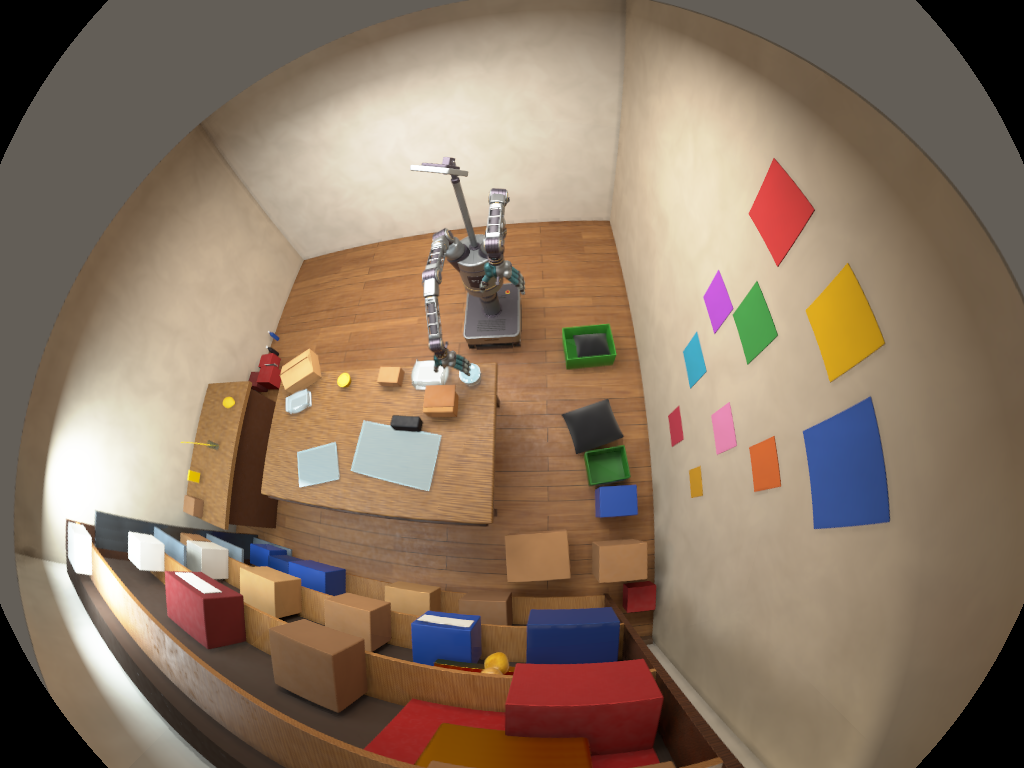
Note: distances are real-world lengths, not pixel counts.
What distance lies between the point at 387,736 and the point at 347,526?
8.096ft

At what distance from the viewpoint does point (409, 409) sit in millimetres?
2396

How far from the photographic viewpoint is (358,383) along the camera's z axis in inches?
99.87

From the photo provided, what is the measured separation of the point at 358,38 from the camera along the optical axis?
1.620 meters

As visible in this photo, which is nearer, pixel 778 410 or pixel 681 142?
pixel 778 410

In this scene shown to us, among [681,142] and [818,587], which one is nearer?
[818,587]

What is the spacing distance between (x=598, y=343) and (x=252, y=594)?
11.699 feet

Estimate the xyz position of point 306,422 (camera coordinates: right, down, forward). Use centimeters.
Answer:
(-173.7, 32.5, 246.3)

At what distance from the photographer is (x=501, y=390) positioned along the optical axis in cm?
317.1

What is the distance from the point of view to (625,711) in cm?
64.2

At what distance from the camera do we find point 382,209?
3710mm

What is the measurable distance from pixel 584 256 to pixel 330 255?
12.113 feet

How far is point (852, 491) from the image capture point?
0.563 metres

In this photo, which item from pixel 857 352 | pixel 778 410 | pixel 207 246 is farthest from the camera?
pixel 207 246

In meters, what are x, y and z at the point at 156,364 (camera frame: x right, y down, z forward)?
(-3.556, -0.195, 1.996)

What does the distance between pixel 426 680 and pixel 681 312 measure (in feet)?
8.062

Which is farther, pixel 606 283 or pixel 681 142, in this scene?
pixel 606 283

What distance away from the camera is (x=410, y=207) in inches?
146.64

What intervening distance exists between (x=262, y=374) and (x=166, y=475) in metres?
1.741

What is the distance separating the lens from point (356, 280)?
13.167 feet

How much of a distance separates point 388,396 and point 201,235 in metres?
3.169

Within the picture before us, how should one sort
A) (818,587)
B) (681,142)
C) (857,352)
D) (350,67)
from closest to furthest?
(857,352)
(818,587)
(681,142)
(350,67)

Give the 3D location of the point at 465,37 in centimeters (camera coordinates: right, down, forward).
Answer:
(-40.5, -301.8, 178.4)
